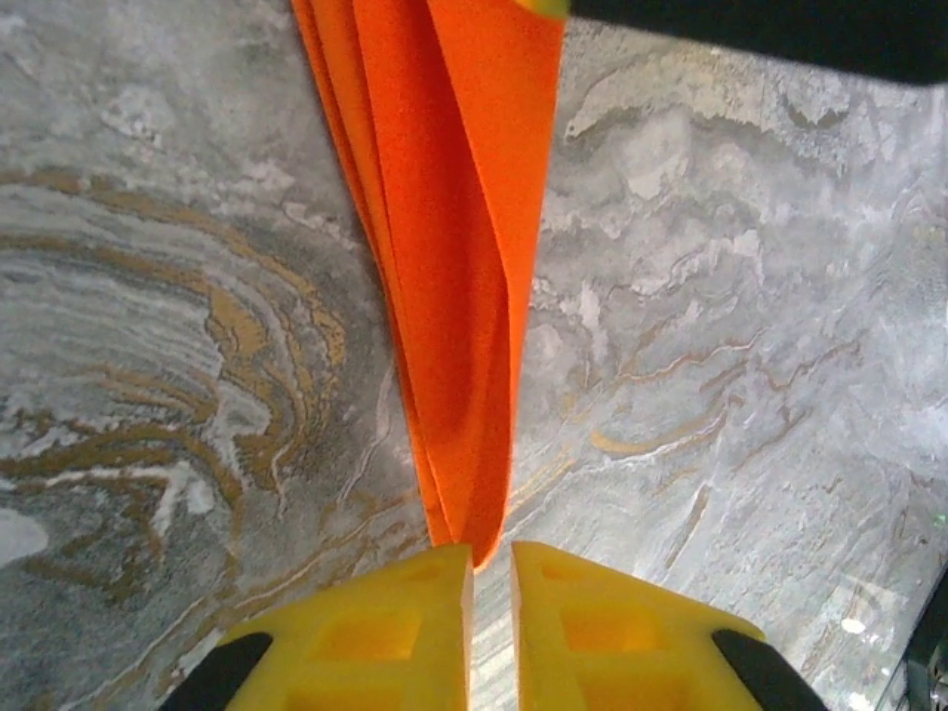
**In the gripper's own frame, where vertically is the creased orange sheet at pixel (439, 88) compared with the gripper's line of pointing, in centimeters? A rough figure will do. Spell it out.**
up by seven centimetres

**For this image, determine the depth of the creased orange sheet. [centimeters] A rough figure will do. Spell it out.**
nine centimetres

